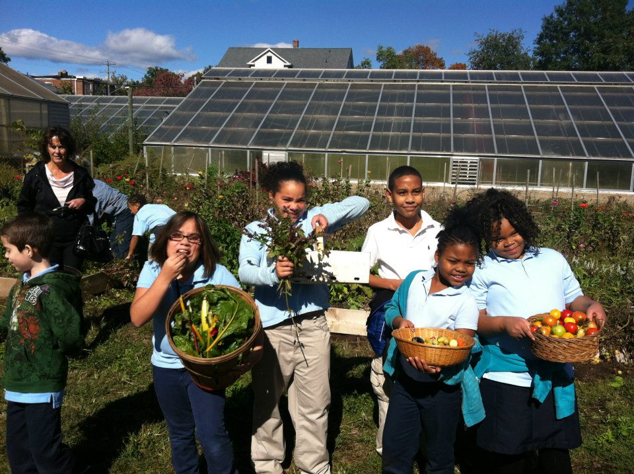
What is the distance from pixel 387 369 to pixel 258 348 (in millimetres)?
685

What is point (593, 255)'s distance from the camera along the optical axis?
21.9 feet

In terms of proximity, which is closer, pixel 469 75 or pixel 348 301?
pixel 348 301

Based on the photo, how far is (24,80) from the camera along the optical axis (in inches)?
634

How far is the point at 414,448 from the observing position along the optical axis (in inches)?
98.3

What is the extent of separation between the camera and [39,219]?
8.54 ft

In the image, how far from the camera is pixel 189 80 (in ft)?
162

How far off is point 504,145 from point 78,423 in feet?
43.0

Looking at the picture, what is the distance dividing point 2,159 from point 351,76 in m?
11.7

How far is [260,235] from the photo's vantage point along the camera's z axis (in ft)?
7.98

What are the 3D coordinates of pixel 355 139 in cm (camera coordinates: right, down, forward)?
(113, -285, 1471)

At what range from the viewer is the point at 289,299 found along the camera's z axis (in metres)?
2.66

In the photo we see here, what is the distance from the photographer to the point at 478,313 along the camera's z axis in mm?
2477

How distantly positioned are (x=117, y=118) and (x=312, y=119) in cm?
1065

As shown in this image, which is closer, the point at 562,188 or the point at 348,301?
the point at 348,301

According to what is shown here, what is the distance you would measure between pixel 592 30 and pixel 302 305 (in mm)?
45938

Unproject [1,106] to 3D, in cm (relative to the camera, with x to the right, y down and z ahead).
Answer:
(-883, -364, 1403)

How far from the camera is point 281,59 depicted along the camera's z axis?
40406 millimetres

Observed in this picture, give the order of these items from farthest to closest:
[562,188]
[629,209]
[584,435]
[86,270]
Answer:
[562,188], [629,209], [86,270], [584,435]

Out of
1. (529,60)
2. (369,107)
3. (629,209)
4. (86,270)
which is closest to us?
(86,270)

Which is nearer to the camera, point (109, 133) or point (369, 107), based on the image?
point (369, 107)

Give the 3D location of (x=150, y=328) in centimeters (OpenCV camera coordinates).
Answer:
(-168, 92, 504)

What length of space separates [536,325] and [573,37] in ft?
152
